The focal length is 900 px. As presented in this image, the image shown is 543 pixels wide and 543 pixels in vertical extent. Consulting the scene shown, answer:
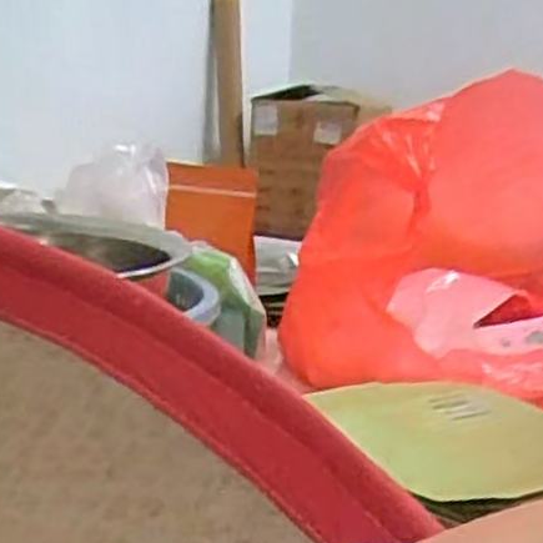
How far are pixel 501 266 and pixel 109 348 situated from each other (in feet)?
2.75

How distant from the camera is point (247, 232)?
112.9 cm

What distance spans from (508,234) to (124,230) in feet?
1.90

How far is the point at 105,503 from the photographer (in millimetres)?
433

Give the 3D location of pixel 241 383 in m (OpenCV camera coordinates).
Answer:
(-0.014, 0.053, 0.420)

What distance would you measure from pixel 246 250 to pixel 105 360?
693 millimetres

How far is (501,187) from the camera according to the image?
109.7cm

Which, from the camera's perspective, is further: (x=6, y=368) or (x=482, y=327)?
(x=482, y=327)

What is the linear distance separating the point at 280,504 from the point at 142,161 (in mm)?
559

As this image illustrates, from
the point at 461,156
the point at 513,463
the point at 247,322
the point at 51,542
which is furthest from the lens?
the point at 461,156

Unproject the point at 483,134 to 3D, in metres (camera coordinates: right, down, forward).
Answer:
(0.238, -0.154, 1.006)

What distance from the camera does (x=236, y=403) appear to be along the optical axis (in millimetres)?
419

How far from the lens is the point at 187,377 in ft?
1.42

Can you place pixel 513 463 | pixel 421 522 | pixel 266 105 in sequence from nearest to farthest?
pixel 421 522, pixel 513 463, pixel 266 105

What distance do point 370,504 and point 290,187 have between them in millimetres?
2257

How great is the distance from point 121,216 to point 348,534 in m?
0.61

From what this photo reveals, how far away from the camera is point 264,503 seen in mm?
411

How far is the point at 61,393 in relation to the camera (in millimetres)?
454

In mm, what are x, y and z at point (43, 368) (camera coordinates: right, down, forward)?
(-117, 50, 463)

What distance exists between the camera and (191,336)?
43.1 centimetres

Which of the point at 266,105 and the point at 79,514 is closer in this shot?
the point at 79,514

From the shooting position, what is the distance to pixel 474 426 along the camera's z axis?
65.4cm

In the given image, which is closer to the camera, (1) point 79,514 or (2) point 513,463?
(1) point 79,514
